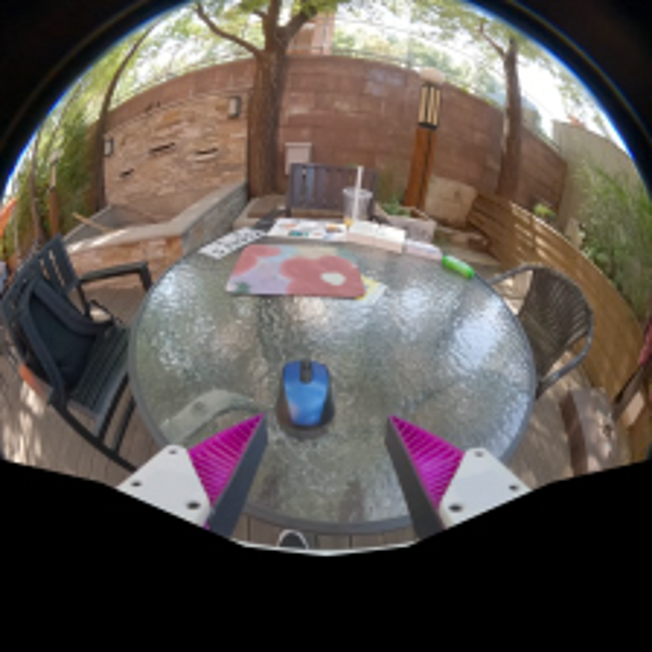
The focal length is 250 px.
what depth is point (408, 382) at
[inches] 12.4 inches
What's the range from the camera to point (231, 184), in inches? 105.1 inches
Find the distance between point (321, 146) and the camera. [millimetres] 2741 millimetres
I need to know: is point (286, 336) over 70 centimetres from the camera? nope
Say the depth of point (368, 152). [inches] 110.4 inches
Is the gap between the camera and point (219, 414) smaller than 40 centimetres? yep
